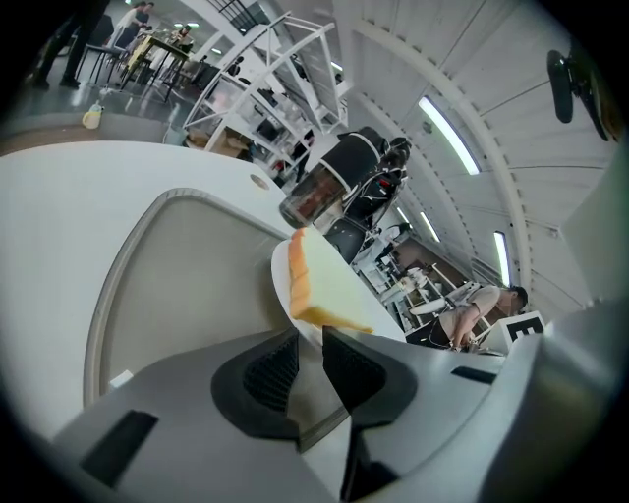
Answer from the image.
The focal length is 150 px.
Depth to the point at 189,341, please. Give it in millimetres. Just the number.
71
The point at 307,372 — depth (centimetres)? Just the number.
12.0
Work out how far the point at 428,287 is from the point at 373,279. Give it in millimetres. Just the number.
1859
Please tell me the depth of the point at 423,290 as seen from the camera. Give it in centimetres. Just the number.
361.4
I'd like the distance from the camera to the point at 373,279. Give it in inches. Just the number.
137.6
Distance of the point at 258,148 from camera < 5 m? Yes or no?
yes
